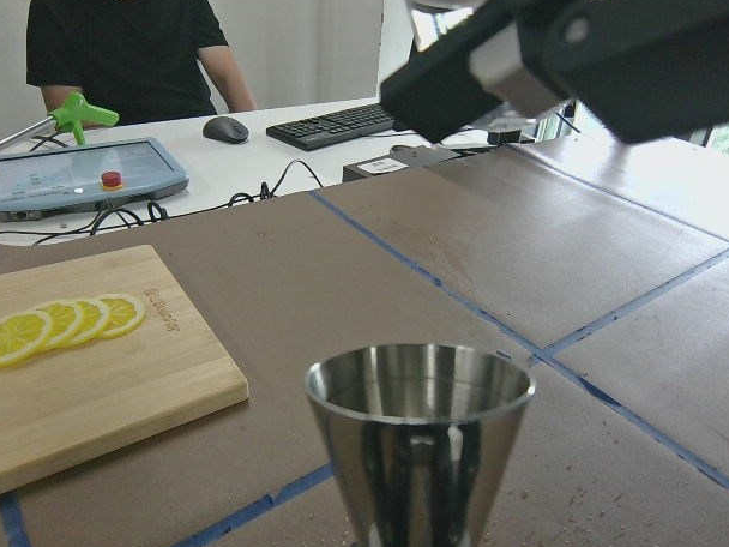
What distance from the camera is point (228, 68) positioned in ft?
5.143

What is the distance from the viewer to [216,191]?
3.218 ft

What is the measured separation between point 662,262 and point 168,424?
56.9cm

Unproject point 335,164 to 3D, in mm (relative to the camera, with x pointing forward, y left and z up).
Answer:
(1132, 59, 220)

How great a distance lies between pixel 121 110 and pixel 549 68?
5.268 ft

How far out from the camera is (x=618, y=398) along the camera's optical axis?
44.7 cm

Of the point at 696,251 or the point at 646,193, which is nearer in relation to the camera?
the point at 696,251

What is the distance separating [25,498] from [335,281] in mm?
316

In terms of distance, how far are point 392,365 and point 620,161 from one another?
0.957 m

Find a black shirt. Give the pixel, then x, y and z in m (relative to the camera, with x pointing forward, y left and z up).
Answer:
[126,44], at (1.443, 0.612, 0.588)

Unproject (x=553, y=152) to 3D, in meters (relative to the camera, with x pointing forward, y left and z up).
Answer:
(0.977, -0.332, 0.212)

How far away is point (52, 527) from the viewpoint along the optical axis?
320mm

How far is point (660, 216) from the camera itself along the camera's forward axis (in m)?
0.769

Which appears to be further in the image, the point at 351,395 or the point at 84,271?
the point at 84,271

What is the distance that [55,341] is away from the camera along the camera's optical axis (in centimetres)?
42.0

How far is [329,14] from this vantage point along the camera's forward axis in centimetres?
236.2

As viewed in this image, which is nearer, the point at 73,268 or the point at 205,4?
the point at 73,268

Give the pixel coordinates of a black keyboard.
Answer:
[336, 125]

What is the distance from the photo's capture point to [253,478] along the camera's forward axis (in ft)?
1.178
